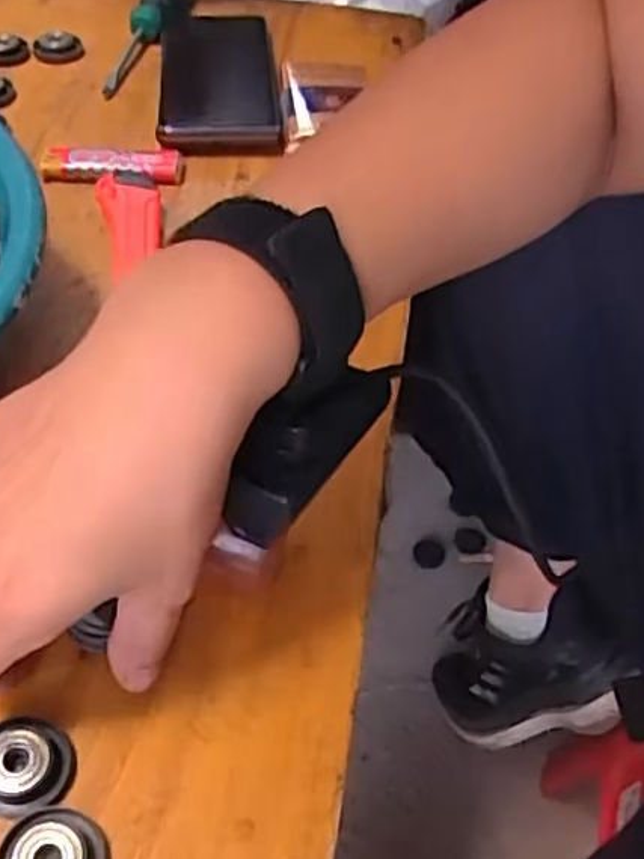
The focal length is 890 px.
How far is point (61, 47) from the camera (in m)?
0.611
